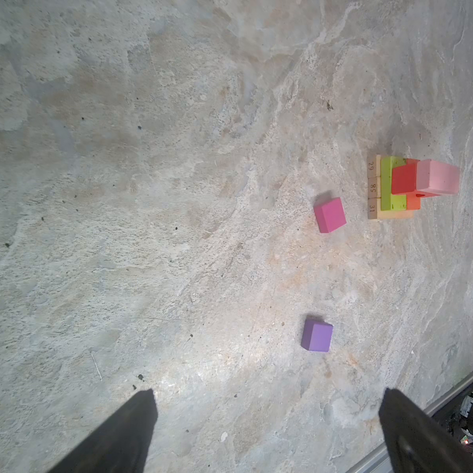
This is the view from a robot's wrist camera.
- Am I to the right of the purple cube located at (317, 330), meaning I should slide left? Write 1 for yes and 0 for no.
- 0
- Which side would I find the lime green block located at (393, 202) on relative to my fingers, left or right?
- Aligning the TCP with the lime green block located at (393, 202) requires a shift to the right.
- how far left-right is the pink block located at (330, 212) relative to the hand
- The TCP must translate sideways to align with the pink block located at (330, 212), by 7.3cm to the right.
- If the end effector travels 17cm straight along where it's pointed, does it stop short of the lime green block located at (393, 202)? Write 1 for yes and 0 for no.
- 1
